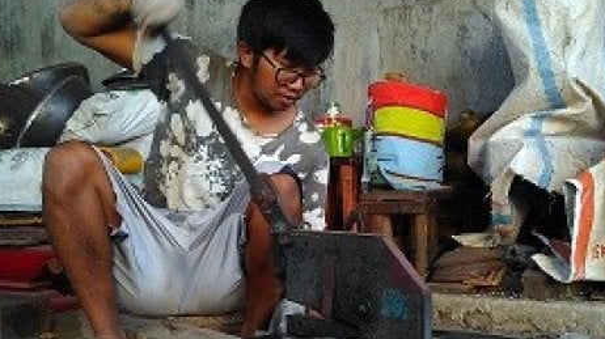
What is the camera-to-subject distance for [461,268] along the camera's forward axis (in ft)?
11.3

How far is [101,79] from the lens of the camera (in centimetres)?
701

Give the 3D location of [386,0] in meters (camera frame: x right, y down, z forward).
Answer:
(0.49, -0.98, 4.90)

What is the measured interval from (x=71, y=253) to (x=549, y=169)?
183 centimetres

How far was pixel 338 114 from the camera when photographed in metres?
4.86

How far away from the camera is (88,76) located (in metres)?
6.95

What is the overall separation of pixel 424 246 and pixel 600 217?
2.72 feet

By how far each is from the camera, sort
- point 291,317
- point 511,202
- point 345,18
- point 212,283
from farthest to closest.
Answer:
point 345,18, point 511,202, point 212,283, point 291,317

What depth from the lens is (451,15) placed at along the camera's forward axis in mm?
4556

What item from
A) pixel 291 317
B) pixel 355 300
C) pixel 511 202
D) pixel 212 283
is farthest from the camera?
pixel 511 202

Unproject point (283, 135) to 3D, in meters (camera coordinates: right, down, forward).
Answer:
(-0.07, -0.12, 2.99)

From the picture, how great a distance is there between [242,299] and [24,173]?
9.08 ft

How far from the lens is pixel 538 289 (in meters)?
3.21

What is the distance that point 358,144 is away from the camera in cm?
445

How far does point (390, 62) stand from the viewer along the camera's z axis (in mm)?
4893

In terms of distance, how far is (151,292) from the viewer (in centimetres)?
288

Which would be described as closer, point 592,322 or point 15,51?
point 592,322

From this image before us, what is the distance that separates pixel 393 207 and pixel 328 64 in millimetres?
1604

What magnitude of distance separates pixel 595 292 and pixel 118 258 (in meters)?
1.77

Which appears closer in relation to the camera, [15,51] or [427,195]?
[427,195]

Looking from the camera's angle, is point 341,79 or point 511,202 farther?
point 341,79

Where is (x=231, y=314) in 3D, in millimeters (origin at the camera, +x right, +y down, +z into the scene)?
(-263, 537, 3146)

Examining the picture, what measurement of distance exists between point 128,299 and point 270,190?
2.78 ft
